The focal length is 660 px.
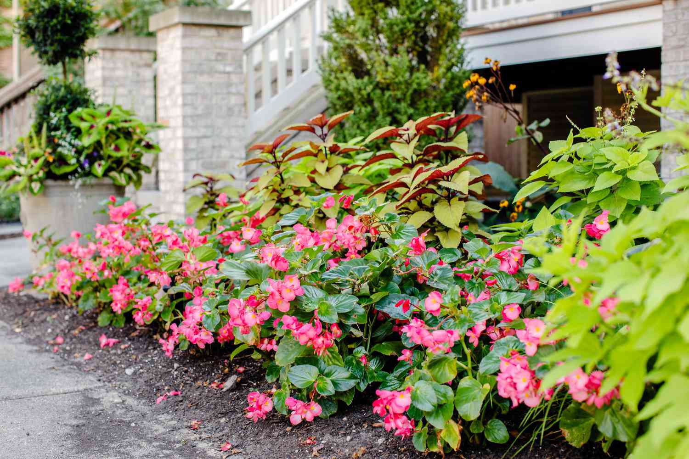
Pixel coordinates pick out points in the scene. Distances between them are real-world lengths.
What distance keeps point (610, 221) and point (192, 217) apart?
3.56 metres

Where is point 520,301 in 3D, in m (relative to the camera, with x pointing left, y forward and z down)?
(-0.56, 2.13, 0.23)

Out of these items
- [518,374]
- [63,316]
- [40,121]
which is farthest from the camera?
[40,121]

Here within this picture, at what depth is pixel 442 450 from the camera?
2010 millimetres

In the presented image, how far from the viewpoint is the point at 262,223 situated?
345 cm

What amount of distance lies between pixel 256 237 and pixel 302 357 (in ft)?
2.11

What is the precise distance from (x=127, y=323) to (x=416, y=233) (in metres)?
2.10

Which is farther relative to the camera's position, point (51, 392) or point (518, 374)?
point (51, 392)

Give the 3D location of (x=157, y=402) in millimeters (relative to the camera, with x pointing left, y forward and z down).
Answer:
(786, 2797, 728)

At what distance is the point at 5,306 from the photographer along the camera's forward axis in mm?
4684

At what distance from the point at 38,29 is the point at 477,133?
4.00 m

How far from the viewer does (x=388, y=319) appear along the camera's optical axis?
2562 millimetres

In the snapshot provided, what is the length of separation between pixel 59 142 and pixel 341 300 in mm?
3579

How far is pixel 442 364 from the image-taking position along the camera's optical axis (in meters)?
2.07

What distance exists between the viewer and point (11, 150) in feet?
16.9

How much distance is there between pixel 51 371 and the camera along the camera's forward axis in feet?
10.7

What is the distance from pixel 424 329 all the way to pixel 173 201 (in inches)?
147

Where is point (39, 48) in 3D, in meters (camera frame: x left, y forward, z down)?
(2.56, 5.58, -1.52)

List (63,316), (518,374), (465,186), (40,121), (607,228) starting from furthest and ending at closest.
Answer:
(40,121) → (63,316) → (465,186) → (607,228) → (518,374)

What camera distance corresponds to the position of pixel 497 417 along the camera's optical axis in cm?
217

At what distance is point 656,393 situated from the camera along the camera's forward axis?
187 cm

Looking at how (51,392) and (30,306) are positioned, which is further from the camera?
(30,306)

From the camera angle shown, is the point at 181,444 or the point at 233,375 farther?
the point at 233,375
